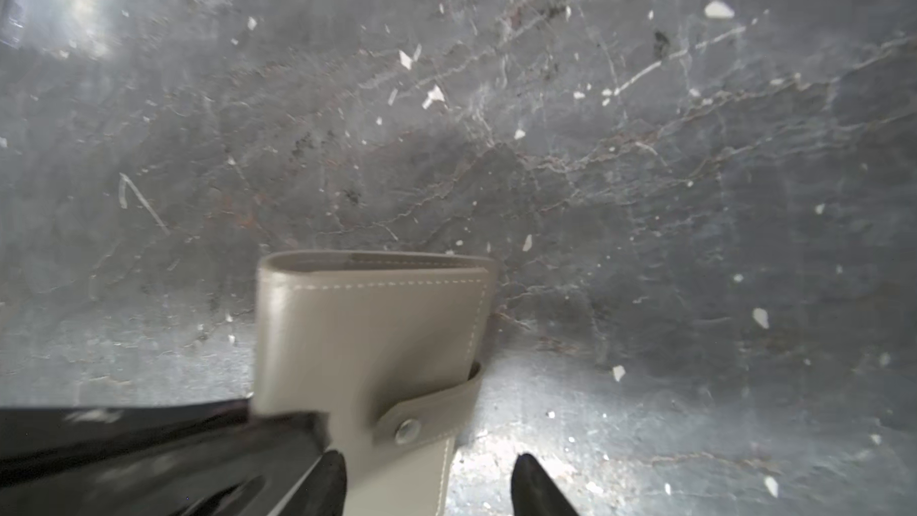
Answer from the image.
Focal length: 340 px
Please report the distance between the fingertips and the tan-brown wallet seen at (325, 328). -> 1.9 inches.
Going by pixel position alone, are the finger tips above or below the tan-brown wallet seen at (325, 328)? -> Below.
